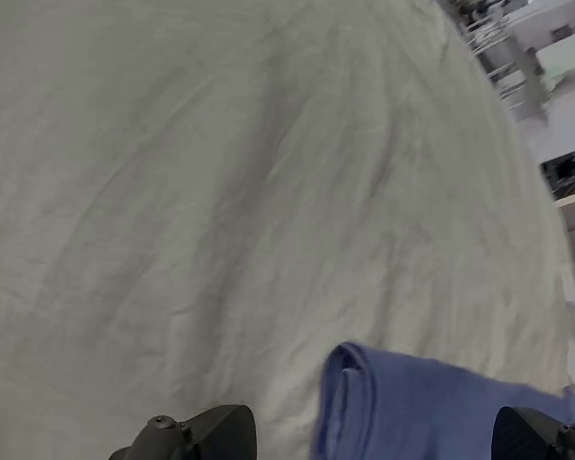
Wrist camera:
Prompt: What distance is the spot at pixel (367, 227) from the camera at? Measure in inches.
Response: Maybe 6.2 in.

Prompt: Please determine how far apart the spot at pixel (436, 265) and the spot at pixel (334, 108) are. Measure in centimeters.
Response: Close to 12.0 cm.

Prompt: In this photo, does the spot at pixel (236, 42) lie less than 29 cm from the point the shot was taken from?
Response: Yes.

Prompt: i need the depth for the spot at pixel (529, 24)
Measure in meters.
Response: Approximately 3.403 m.

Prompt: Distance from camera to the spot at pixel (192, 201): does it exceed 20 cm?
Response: No.

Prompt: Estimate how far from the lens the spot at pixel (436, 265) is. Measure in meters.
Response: Roughly 0.188 m.

